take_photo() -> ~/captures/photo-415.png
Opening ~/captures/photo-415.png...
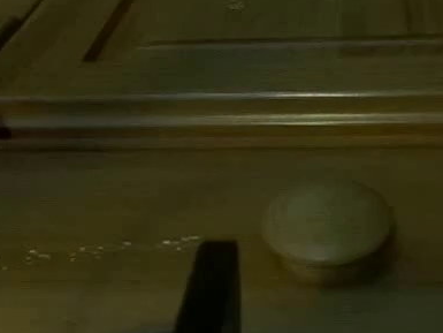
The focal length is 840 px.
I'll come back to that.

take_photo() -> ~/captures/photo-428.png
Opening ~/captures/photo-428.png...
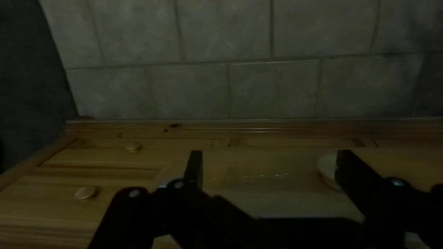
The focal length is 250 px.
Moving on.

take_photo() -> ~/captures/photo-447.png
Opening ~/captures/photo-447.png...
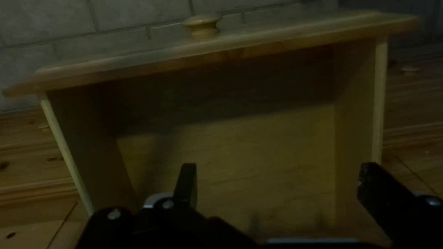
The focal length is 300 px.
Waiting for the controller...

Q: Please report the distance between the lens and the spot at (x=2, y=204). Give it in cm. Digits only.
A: 51.5
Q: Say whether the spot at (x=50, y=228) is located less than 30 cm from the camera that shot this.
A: No.
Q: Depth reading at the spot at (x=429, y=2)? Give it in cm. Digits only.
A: 96.3
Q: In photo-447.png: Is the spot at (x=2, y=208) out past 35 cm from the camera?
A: Yes.
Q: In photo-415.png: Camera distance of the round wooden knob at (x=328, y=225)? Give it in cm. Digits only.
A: 28.6
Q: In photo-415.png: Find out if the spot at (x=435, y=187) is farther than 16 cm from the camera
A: Yes.
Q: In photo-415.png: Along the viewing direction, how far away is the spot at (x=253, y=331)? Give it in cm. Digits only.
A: 27.3
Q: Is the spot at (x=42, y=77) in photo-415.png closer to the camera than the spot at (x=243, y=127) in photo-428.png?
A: Yes.
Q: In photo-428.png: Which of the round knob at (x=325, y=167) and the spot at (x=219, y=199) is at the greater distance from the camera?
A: round knob at (x=325, y=167)
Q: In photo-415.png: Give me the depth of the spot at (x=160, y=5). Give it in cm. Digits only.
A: 51.5
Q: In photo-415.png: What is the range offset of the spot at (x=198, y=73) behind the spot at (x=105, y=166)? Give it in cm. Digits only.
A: 5.8
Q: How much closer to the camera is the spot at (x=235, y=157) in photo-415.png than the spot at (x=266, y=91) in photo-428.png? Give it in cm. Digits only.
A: 51.7
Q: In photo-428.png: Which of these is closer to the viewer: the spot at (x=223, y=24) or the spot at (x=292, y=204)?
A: spot at (x=292, y=204)
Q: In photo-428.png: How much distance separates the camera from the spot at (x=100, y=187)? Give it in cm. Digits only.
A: 63.0
